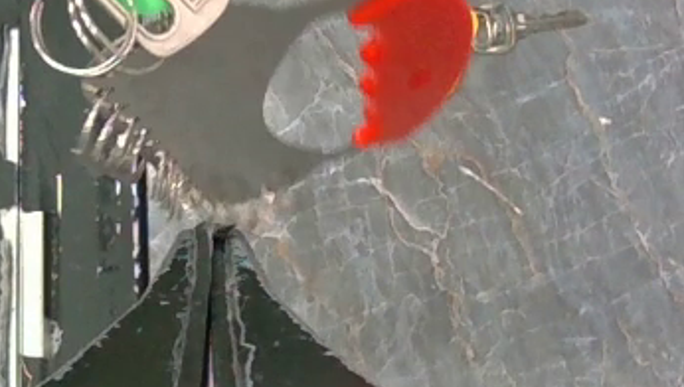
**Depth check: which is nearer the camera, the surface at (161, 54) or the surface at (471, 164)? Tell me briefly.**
Going with the surface at (161, 54).

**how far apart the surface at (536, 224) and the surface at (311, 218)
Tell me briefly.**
approx 10.0 cm

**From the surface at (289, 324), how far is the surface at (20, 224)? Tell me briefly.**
Roughly 33.6 cm.

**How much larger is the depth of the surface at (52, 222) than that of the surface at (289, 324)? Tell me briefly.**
Something like 30.2 cm.

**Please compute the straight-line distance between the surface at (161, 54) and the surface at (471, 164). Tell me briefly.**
Looks like 26.7 cm.

